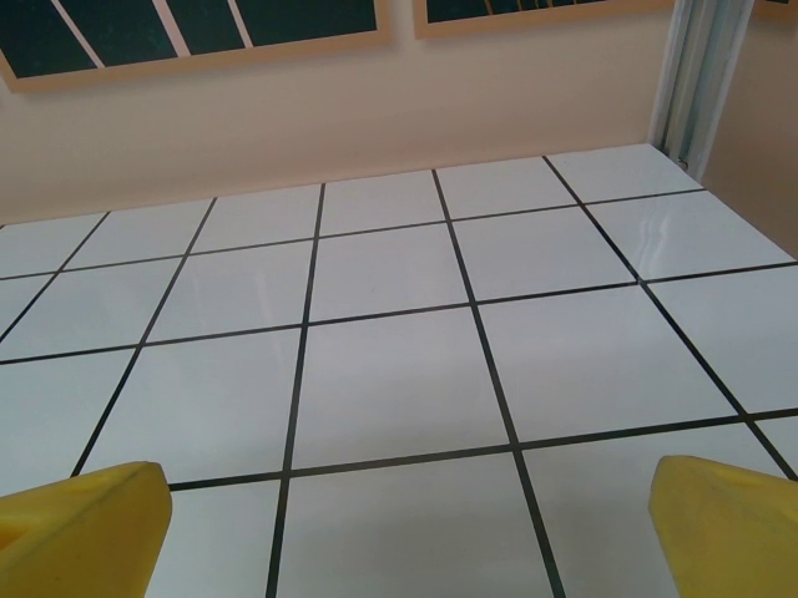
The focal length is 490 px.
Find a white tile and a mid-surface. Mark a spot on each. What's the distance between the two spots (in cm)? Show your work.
White tile: at (433, 530), depth ≈ 18.7 cm
Mid-surface: at (417, 383), depth ≈ 24.7 cm
Offset in the image plane ≈ 4.7 cm
Depth offset = 24.7 − 18.7 = 6.0 cm
Total distance = √(offset in the image plane² + depth offset²) = √(4.7² + 6.0²) = 7.6 cm
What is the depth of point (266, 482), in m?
0.21
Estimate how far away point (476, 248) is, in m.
0.34
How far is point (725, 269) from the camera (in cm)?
29.1
